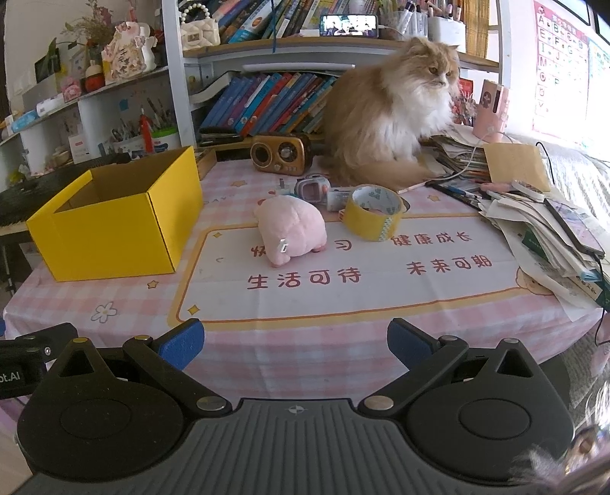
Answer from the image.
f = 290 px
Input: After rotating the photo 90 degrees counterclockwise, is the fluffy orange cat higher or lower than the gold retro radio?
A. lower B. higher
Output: B
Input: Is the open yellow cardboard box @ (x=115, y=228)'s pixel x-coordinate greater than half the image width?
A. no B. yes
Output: A
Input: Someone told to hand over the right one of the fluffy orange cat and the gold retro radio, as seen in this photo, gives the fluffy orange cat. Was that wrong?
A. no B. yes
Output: A
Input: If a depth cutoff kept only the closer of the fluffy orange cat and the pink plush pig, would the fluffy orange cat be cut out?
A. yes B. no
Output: A
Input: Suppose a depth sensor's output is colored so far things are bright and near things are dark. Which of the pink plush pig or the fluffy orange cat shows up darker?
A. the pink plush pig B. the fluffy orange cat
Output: A
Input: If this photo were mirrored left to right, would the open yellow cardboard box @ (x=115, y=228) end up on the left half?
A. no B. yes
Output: A
